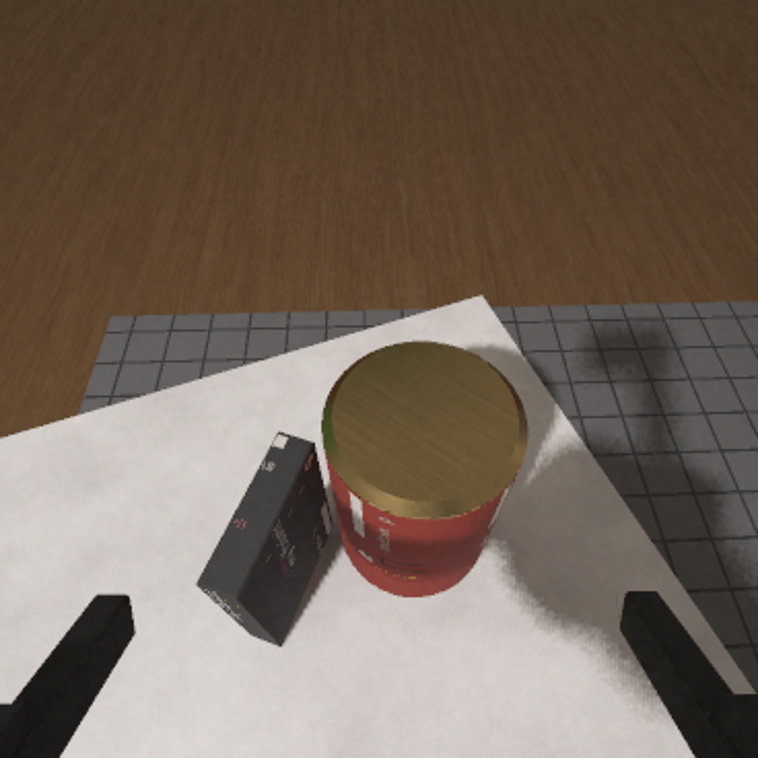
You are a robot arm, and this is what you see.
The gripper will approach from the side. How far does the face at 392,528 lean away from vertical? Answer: 0°
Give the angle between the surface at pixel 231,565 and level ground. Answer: 0°
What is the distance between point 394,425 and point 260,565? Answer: 0.067 m
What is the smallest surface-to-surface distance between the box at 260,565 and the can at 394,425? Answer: 0.004 m
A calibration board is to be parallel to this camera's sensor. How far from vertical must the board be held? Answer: 54°
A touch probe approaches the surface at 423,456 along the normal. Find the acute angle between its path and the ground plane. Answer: 90°
